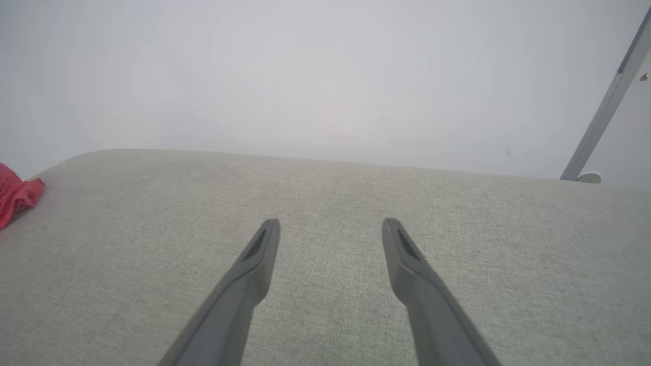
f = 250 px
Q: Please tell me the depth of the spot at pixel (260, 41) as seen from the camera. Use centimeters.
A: 44.0
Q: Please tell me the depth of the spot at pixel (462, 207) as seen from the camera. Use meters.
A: 0.259
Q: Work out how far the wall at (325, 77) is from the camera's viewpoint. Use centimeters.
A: 44.8
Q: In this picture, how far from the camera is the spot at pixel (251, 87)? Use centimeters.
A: 49.0
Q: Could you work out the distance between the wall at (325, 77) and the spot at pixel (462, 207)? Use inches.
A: 12.5
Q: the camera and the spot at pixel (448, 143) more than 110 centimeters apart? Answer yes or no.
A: no
